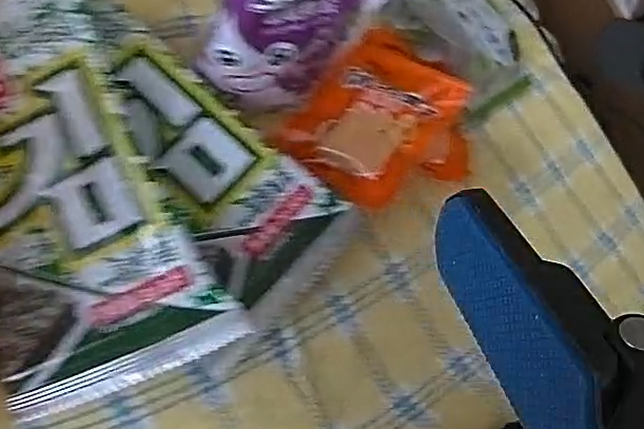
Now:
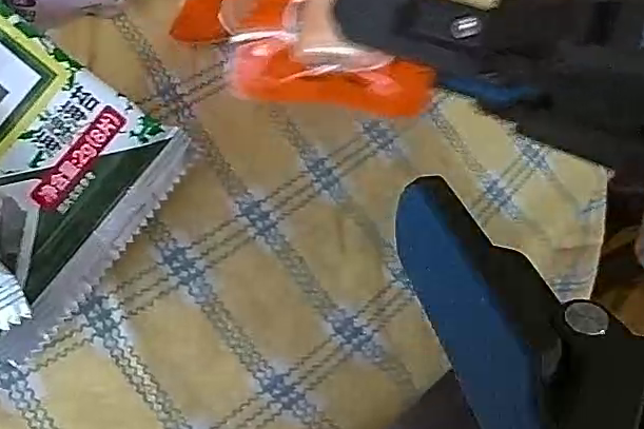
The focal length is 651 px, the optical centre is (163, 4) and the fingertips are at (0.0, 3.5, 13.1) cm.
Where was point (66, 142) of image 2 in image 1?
[269, 209]
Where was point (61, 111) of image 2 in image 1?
[266, 185]
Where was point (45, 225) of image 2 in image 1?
[252, 269]
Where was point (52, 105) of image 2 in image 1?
[259, 180]
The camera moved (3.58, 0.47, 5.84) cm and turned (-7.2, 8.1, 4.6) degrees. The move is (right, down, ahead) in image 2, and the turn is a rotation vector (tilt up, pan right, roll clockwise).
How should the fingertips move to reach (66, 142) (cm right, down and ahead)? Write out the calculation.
Same point in image 1: (269, 209)
Lens distortion: too large to triangulate
Depth: about 16.9 cm
Right of the camera = (x - centre x) * depth / focal length = (66 - 163) * 16.9 / 651 = -2.5 cm
Down from the camera = (y - centre y) * depth / focal length = (142 - 4) * 16.9 / 651 = 3.6 cm
From the fingertips = (right, down, depth) - fingertips = (-2.5, 3.6, 16.9) - (0.0, 3.5, 13.1) = (-2.5, 0.1, 3.8) cm
Between the fingers? no
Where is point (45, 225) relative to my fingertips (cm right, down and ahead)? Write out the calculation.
Same point in image 1: (252, 269)
Lens distortion: too large to triangulate
Depth: about 15.9 cm
Right of the camera: about -3.0 cm
Down from the camera: about 5.7 cm
From the fingertips = (right, down, depth) - fingertips = (-3.0, 5.7, 15.9) - (0.0, 3.5, 13.1) = (-3.0, 2.2, 2.8) cm
Between the fingers? no
